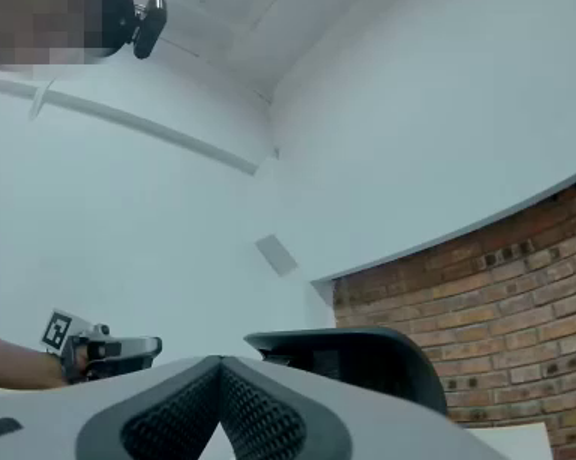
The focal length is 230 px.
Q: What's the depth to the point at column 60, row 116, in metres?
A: 0.674m or so.
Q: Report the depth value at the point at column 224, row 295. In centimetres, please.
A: Around 95.4cm.
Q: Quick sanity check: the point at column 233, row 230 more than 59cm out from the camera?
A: Yes
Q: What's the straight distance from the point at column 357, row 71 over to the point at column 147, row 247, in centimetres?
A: Somewhere around 152.6cm.
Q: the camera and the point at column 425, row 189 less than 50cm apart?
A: No
